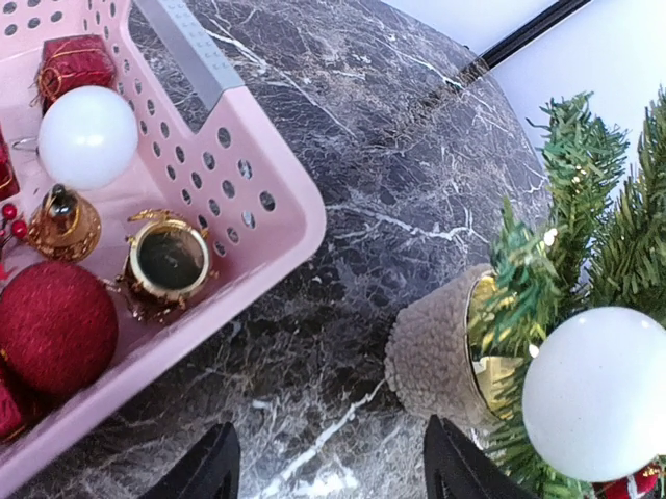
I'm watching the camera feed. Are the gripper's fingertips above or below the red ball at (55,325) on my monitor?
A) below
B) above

A

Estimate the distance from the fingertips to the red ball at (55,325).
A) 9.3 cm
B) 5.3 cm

A

